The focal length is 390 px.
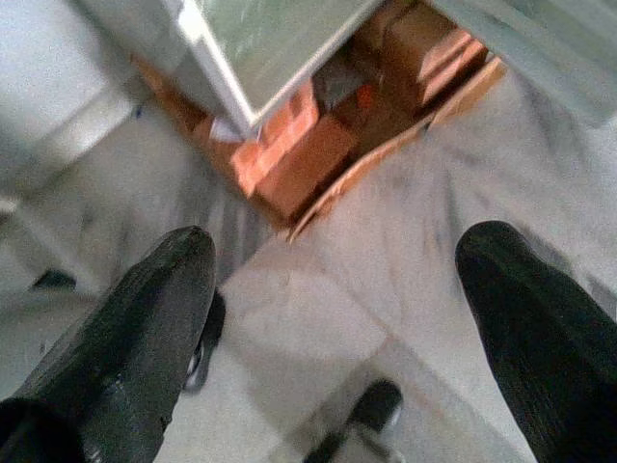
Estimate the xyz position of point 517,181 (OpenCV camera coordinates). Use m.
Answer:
(0.391, -0.082, 0.725)

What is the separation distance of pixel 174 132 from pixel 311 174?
0.374 metres

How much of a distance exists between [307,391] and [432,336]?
0.235 m

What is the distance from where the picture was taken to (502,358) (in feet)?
0.264

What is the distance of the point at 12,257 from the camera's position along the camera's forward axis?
864mm

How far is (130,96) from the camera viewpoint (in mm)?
897

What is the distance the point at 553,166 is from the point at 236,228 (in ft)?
2.024

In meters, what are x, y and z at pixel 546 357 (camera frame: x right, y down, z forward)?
(0.041, 0.023, 0.067)

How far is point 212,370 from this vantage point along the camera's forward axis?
698mm

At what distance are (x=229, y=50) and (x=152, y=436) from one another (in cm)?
61.1

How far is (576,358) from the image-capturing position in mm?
60

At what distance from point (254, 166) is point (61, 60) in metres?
0.452

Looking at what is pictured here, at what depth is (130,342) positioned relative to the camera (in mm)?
64

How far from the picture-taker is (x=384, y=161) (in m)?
0.773

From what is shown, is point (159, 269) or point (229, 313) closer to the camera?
point (159, 269)

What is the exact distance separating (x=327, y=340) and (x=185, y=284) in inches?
25.23

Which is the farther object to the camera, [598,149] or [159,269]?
[598,149]

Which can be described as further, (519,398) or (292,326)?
(292,326)

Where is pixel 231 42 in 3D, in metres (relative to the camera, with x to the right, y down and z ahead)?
(-0.115, -0.276, 0.587)

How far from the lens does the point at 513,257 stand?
0.263ft

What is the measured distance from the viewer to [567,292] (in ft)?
0.223
